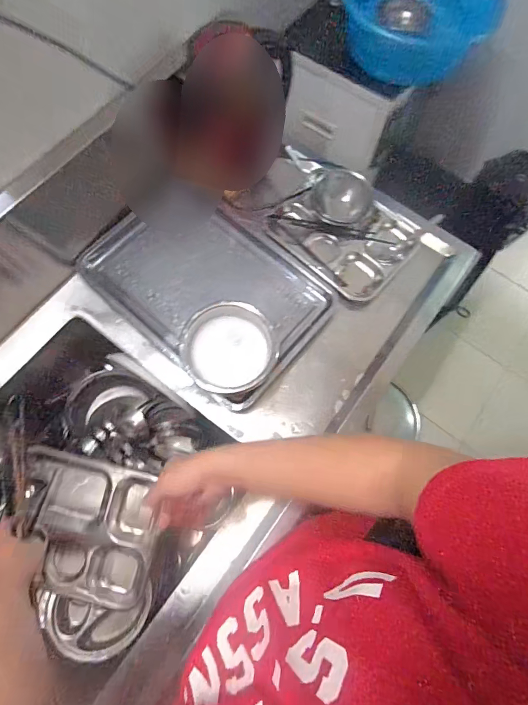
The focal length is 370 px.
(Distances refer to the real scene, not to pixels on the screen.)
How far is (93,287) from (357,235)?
0.584 meters

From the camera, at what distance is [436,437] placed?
1635mm

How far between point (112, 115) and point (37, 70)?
5.73 inches

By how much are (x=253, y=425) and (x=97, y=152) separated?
67.4 centimetres

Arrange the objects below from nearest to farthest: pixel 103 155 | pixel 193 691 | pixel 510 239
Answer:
pixel 193 691, pixel 103 155, pixel 510 239

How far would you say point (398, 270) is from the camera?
31.12 inches

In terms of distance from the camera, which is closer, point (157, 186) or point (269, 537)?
point (269, 537)

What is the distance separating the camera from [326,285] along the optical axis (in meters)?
0.775

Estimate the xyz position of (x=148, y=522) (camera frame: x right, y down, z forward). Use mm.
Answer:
(-211, 311, 677)

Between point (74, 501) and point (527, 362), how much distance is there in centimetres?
176.4

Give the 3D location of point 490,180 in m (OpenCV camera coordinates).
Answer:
(0.653, -0.497, 1.068)

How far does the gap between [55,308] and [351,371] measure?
0.614m

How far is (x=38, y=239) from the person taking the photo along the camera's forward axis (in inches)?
32.19

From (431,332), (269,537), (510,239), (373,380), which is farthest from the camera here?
(431,332)

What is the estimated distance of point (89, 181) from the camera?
2.703 feet

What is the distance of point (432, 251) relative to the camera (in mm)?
799

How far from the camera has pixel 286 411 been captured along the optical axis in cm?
71.6

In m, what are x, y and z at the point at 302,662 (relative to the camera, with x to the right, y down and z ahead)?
(0.026, 0.206, 0.246)

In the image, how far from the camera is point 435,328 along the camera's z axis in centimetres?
173.8

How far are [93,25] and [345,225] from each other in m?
0.587

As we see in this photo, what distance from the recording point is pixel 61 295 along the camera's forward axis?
761mm

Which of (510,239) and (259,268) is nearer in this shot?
(259,268)

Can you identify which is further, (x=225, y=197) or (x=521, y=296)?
(x=521, y=296)
